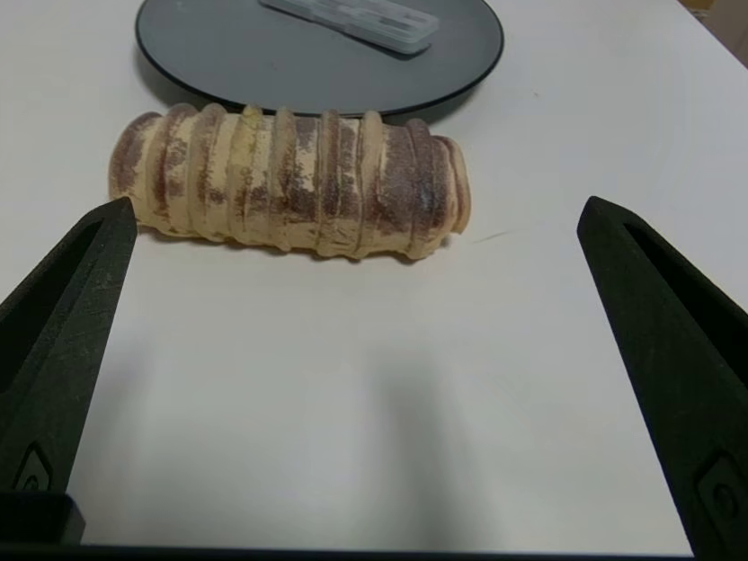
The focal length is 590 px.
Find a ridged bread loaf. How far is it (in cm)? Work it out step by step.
Pixel: (292, 180)
Opposite edges: (109, 171), (469, 192)
Span in pixels = √((469 - 109)² + (192 - 171)²) = 361 px
Actual span ≈ 15.1 cm
Depth = focal length × actual span / span in pixels = 590 × 15.1 / 361 = 24.7 cm
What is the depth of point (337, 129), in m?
0.249
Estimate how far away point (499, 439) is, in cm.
19.7
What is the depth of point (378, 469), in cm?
18.8
